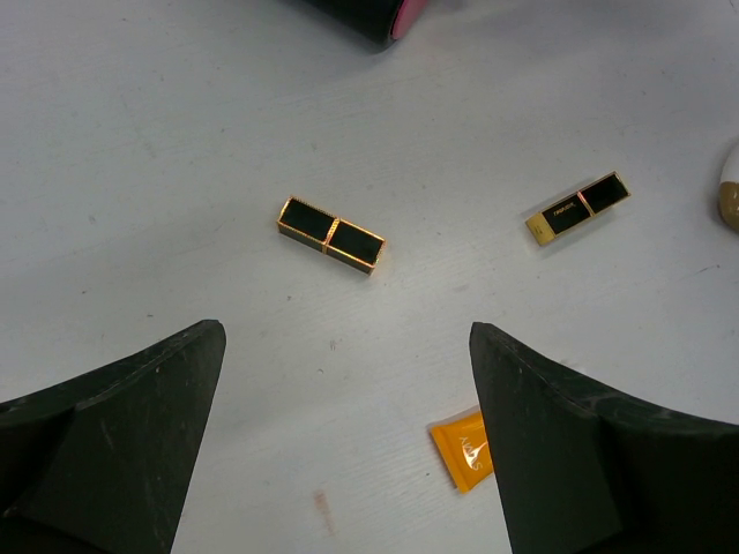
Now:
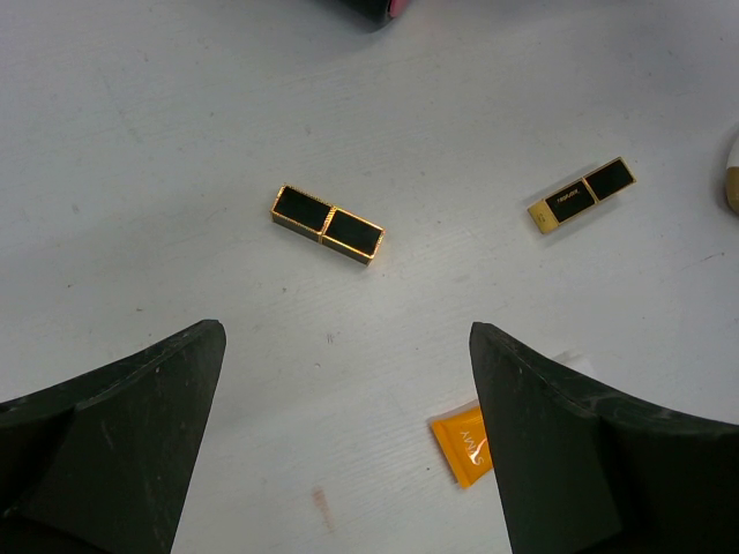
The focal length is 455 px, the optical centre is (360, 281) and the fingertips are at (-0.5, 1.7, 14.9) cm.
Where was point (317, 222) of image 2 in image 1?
[322, 233]
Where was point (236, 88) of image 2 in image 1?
[245, 106]
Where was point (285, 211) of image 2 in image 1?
[291, 222]
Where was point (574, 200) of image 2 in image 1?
[570, 213]
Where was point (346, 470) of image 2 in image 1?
[348, 474]
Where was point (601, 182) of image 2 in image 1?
[596, 196]
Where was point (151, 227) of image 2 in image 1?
[163, 237]
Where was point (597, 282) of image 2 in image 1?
[594, 292]
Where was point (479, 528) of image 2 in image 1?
[478, 533]
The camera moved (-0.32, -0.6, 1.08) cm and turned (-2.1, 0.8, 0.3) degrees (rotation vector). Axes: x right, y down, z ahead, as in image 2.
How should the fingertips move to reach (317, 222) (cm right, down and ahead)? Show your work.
In image 1: (322, 233)
Lens distortion: small
With the camera's turn undone = (322, 233) rotated by (2.1, -0.8, -0.3) degrees = (315, 216)
Disparity in y = 216 - 222 = -6 px, too small to triangulate
Depth by eye ≈ 29.7 cm
Right of the camera = (x - centre x) * depth / focal length = (317 - 360) * 29.7 / 455 = -2.8 cm
Down from the camera = (y - centre y) * depth / focal length = (222 - 281) * 29.7 / 455 = -3.9 cm
From the fingertips = (right, down, depth) - fingertips = (-2.8, -3.9, 29.7) - (-0.5, 1.7, 14.9) = (-2.3, -5.6, 14.8) cm
Between the fingers? no
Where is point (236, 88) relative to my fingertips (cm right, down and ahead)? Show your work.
In image 1: (245, 106)
Lens distortion: small
With the camera's turn undone = (245, 106) rotated by (2.1, -0.8, -0.3) degrees = (235, 87)
Disparity in x = 235 - 236 = -1 px, too small to triangulate
Depth by eye ≈ 33.0 cm
Right of the camera = (x - centre x) * depth / focal length = (236 - 360) * 33.0 / 455 = -9.0 cm
Down from the camera = (y - centre y) * depth / focal length = (88 - 281) * 33.0 / 455 = -14.0 cm
From the fingertips = (right, down, depth) - fingertips = (-9.0, -14.0, 33.0) - (-0.5, 1.7, 14.9) = (-8.5, -15.7, 18.1) cm
Between the fingers? no
